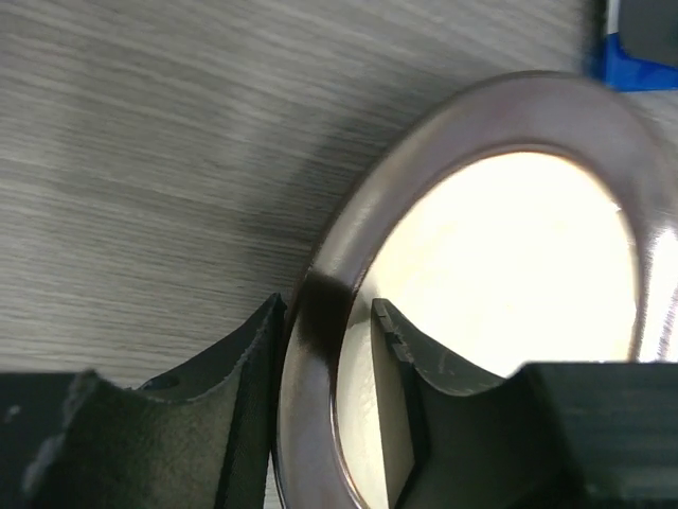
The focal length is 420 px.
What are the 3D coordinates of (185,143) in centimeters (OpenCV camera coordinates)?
(-5.5, -4.0, 14.8)

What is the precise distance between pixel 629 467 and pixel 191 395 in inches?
2.34

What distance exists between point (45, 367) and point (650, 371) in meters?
0.17

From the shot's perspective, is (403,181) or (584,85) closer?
(403,181)

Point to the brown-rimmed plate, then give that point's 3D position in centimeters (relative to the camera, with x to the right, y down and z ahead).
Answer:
[509, 255], at (6.9, -0.1, 17.0)

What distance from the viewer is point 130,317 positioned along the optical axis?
15.1 centimetres

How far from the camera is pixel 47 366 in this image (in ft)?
0.48

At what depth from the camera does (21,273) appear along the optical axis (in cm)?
13.8

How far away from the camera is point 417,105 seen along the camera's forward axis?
6.87 inches

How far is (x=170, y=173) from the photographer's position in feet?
0.49

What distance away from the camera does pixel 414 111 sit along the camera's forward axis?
17.4 centimetres

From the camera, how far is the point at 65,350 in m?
0.15

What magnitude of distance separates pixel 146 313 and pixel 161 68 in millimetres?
87

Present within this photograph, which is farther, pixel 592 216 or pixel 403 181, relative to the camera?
pixel 592 216

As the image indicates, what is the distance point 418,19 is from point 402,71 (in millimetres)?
22

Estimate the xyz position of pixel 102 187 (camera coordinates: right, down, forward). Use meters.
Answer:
(-0.082, -0.024, 0.142)

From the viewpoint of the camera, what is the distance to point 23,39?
0.422 ft

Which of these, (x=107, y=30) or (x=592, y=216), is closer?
(x=107, y=30)
